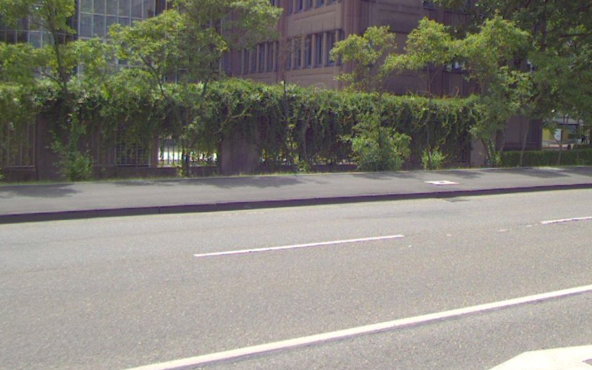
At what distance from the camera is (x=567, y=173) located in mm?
17291

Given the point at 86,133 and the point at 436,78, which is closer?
the point at 86,133

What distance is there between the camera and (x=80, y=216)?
989cm

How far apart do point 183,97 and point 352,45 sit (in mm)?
4802

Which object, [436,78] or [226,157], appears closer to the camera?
[226,157]

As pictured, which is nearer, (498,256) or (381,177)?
(498,256)

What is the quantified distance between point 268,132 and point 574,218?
953 cm

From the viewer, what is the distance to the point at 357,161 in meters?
17.7

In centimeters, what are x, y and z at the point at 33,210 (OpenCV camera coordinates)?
(-387, 35, 987)

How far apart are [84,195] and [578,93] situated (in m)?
17.3

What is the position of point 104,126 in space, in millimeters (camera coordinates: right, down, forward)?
(-4632, -1376, 15964)

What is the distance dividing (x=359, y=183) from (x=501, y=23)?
8444 millimetres

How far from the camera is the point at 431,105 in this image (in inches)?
838

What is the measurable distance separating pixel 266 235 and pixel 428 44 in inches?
452

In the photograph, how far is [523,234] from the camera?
902cm

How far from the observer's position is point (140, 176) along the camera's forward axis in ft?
45.2

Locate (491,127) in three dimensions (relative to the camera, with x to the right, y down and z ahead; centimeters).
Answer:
(702, -199, 2330)

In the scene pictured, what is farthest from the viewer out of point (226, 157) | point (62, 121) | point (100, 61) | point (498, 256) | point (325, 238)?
point (226, 157)

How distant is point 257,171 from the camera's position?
601 inches

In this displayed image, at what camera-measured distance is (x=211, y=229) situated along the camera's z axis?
29.5 ft

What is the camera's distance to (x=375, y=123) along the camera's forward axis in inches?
700

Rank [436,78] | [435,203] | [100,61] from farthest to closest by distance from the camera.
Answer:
[436,78] > [100,61] > [435,203]

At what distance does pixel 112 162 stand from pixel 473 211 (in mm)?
9471
